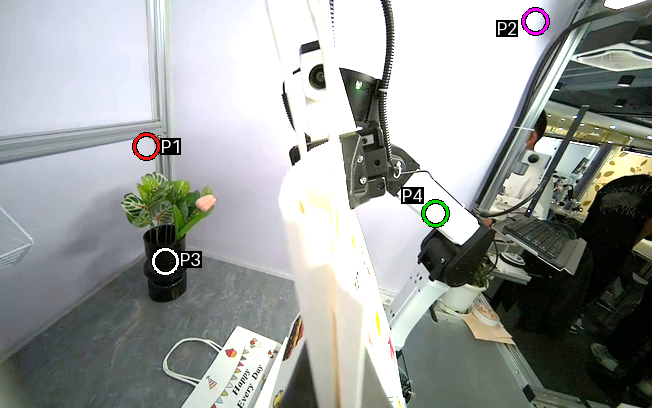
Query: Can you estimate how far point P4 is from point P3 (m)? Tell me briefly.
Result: Best guess: 0.649 m.
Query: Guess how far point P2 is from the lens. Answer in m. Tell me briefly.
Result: About 0.550 m from the camera.
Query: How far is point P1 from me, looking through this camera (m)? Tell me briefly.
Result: About 0.694 m.
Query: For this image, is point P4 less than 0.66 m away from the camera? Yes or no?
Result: Yes.
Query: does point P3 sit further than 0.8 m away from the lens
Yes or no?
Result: No.
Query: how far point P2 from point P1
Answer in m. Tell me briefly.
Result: Just about 1.092 m.
